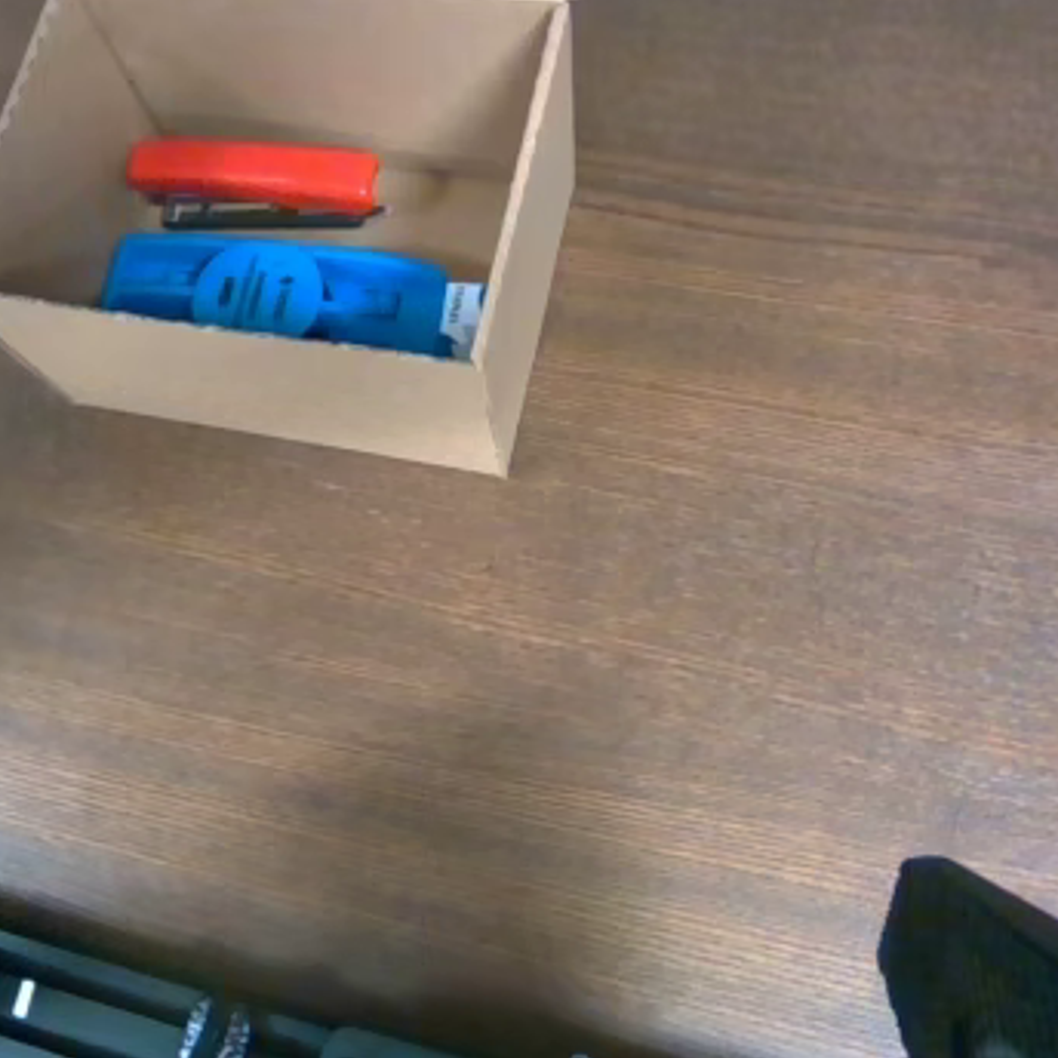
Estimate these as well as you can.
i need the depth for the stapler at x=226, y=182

0.404 m.

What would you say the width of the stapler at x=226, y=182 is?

0.035 m.

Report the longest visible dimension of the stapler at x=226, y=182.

0.101 m.

